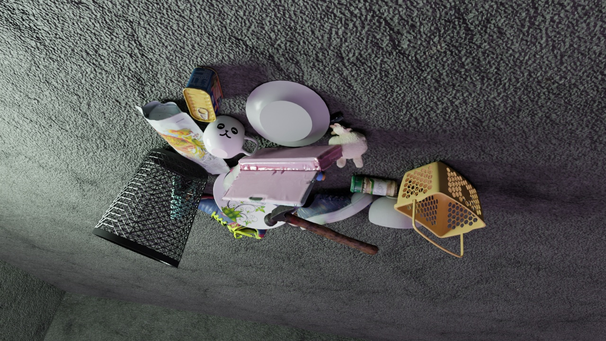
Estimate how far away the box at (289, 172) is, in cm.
91.1
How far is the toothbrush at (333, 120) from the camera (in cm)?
92.9
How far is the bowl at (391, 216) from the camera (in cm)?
107.0
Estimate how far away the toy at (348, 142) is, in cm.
91.4
